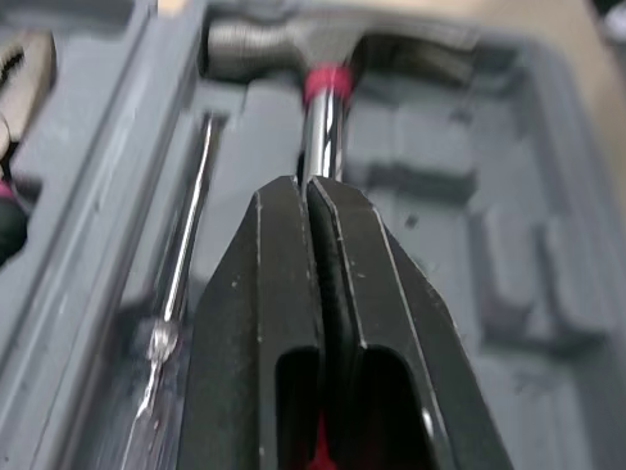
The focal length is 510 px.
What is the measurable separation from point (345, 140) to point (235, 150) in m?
0.030

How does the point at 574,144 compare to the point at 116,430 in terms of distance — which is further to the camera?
the point at 574,144

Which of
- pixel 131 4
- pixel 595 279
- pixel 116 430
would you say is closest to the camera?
pixel 116 430

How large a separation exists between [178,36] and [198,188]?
0.178ft

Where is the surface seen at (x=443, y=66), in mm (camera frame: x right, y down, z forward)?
(41, -53, 160)

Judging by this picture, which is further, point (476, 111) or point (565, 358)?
point (476, 111)

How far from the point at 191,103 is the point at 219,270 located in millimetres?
88

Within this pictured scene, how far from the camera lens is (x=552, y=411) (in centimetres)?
10.9

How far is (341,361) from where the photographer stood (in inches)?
2.42

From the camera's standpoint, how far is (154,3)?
159 millimetres

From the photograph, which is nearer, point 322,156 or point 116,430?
point 116,430

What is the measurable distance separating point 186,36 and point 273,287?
11.1 cm

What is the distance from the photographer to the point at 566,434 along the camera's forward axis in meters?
0.107

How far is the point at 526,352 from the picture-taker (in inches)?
4.58

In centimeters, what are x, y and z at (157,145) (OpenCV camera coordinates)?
(-4.0, -2.3, 12.6)

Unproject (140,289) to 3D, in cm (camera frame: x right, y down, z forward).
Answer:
(-3.6, 1.1, 10.3)

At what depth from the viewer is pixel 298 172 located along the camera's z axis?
129mm

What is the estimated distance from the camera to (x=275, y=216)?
0.263 feet

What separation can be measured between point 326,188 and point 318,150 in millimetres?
32

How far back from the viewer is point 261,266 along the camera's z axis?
0.219 ft

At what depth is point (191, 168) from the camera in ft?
0.422

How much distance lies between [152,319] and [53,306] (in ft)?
0.066

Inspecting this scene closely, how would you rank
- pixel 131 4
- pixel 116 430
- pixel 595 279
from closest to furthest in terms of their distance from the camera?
1. pixel 116 430
2. pixel 595 279
3. pixel 131 4
